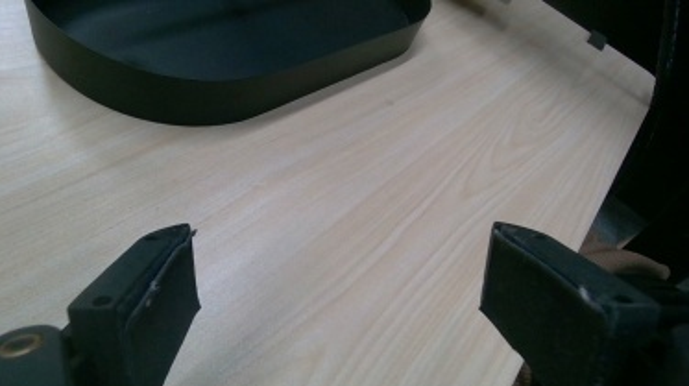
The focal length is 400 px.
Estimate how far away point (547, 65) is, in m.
0.39
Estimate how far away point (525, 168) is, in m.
0.28
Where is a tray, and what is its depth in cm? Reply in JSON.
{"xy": [181, 61], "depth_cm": 23.1}
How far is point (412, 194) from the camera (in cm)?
22.8
